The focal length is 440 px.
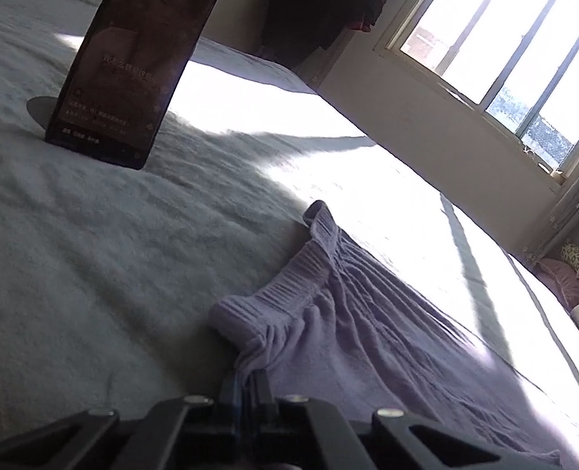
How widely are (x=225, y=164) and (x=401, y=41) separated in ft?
8.576

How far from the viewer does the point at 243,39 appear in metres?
2.332

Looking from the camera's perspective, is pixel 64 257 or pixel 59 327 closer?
pixel 59 327

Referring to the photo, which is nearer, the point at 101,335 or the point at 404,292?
the point at 101,335

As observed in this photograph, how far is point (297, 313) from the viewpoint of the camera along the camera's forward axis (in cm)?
22.4

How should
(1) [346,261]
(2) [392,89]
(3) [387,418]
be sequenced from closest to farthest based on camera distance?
(3) [387,418] → (1) [346,261] → (2) [392,89]

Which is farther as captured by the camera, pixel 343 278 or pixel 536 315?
pixel 536 315

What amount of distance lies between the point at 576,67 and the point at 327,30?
5.443 ft

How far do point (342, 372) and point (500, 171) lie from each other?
2.615 m

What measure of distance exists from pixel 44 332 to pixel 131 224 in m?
0.096

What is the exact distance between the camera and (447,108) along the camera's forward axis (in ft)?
8.221

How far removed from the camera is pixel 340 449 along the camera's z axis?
77 millimetres

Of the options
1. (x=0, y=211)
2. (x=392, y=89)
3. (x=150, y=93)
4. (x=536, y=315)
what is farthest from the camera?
(x=392, y=89)

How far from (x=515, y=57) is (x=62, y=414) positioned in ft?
9.871

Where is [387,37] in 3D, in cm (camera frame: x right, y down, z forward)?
(63.3, -124.9, 253.5)

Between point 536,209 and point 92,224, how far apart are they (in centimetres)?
273.8

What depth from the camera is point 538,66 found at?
236.8 cm

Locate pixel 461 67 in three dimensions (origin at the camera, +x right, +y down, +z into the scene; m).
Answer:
(1.117, -1.085, 2.532)

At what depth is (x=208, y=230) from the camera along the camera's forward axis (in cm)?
25.8

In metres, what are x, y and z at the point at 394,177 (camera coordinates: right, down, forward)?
(0.261, -0.143, 1.063)

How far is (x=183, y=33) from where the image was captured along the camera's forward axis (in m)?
0.280

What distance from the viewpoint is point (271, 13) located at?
223.7cm

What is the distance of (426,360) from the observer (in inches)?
11.16
